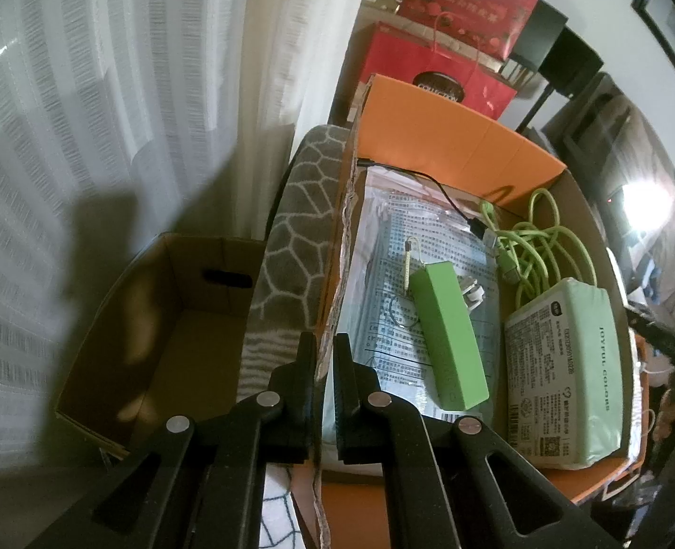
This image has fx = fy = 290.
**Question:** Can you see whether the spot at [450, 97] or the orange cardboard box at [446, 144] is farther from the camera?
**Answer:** spot at [450, 97]

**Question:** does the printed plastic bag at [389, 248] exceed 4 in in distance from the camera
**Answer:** Yes.

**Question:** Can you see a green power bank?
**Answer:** Yes.

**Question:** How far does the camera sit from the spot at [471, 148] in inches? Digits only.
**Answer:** 9.4

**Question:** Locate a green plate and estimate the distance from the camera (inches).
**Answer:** No green plate in this image.

